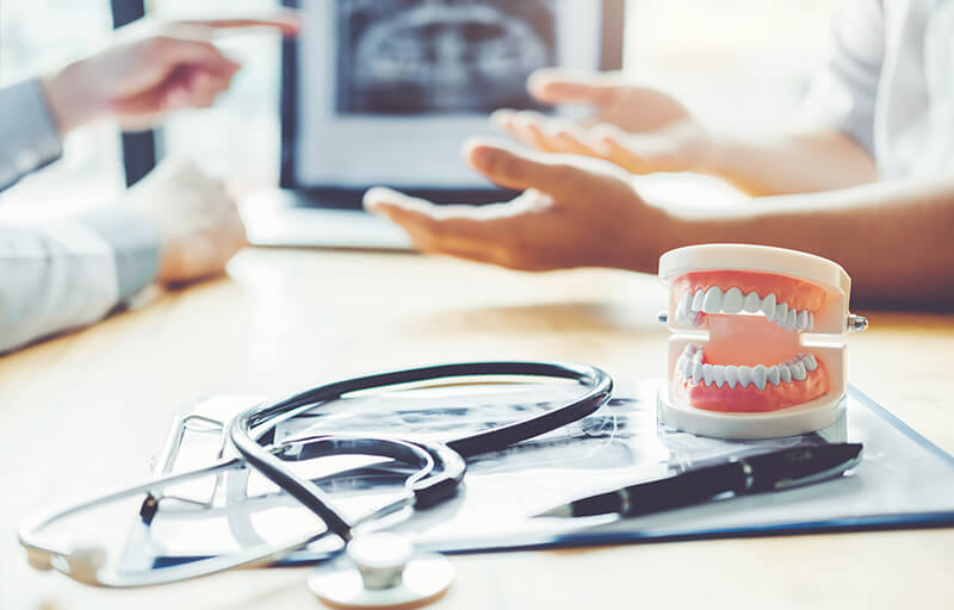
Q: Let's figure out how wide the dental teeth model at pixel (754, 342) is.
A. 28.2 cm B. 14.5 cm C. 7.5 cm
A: C
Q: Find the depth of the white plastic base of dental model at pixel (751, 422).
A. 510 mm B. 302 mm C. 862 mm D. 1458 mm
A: A
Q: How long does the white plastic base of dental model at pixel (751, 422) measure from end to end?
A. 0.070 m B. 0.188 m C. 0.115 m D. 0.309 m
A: A
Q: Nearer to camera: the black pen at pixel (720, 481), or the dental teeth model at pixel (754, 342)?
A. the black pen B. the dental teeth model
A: A
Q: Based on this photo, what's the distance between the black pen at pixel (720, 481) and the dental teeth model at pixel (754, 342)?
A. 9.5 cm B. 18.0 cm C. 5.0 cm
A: A
